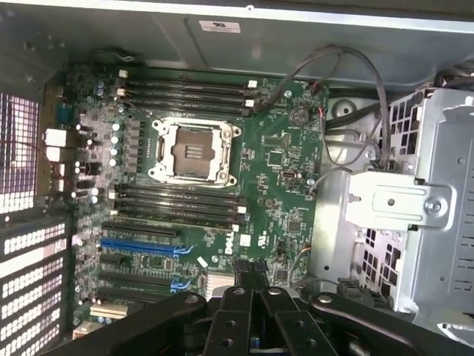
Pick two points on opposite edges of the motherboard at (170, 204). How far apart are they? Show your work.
True size ≈ 28.8 cm
Endpoints: (71, 200), (314, 210)
Size in pixels = sqrt((314 - 71)^2 + (210 - 200)^2) = 243 px
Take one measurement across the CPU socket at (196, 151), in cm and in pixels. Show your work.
True size ≈ 8.3 cm
Endpoints: (157, 148), (229, 155)
Size in pixels = sqrt((229 - 157)^2 + (155 - 148)^2) = 72 px
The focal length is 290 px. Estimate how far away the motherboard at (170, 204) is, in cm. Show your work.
Distance = focal length * true size / size in pixels = 290 * 28.8 / 243 = 34.4 cm
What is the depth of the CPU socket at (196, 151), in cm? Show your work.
Distance = focal length * true size / size in pixels = 290 * 8.3 / 72 = 33.4 cm
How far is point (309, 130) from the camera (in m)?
0.326
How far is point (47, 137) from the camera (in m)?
0.317
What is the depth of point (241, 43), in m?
0.249
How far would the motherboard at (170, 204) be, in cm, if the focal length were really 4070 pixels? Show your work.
Distance = focal length * true size / size in pixels = 4070 * 28.8 / 243 = 482.4 cm
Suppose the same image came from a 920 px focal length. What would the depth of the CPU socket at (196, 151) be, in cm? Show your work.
Distance = focal length * true size / size in pixels = 920 * 8.3 / 72 = 106.1 cm
